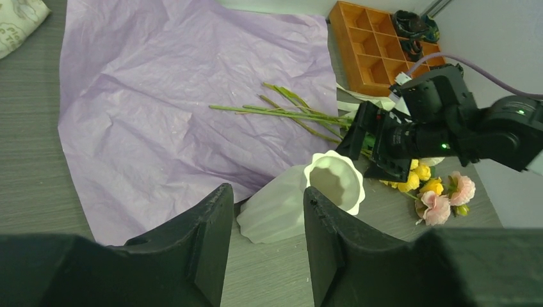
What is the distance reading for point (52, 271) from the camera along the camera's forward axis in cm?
3.2

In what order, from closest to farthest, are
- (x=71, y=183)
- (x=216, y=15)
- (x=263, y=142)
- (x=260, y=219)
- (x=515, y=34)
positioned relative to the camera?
(x=260, y=219) < (x=71, y=183) < (x=263, y=142) < (x=216, y=15) < (x=515, y=34)

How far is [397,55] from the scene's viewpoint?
74.7 cm

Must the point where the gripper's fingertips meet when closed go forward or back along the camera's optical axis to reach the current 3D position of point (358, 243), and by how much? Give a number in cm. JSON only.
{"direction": "back", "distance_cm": 8.1}

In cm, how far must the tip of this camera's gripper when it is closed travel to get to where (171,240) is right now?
8.1

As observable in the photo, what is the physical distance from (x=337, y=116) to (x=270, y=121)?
15.9 cm

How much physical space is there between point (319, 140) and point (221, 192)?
47.7cm

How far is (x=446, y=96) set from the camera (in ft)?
1.178

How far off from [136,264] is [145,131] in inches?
17.03

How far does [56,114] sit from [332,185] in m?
0.427

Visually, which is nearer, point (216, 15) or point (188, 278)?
point (188, 278)

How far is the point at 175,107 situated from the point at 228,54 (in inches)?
7.42

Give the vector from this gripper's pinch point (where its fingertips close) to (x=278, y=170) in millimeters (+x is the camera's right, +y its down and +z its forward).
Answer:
(15, 10, 369)

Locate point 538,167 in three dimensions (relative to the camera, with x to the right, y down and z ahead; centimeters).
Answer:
(29.3, 1.3, 30.0)

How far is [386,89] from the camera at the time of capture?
2.230 feet

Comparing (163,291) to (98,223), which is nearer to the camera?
(163,291)

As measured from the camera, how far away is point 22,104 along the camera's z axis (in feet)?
1.346

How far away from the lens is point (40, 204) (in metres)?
0.375

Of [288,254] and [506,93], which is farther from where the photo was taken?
[506,93]

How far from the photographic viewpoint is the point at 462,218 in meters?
0.666

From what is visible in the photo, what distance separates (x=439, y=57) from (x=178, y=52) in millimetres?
729

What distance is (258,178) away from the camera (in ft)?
1.597

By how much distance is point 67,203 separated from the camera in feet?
1.270

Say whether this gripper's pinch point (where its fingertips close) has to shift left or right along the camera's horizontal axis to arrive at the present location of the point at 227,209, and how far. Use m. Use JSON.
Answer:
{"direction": "left", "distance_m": 0.018}

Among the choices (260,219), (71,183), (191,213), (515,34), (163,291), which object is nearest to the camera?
(163,291)

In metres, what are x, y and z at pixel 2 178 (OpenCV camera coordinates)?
(-0.364, 0.031, 0.370)

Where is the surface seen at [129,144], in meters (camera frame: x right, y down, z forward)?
(-0.221, -0.016, 0.426)
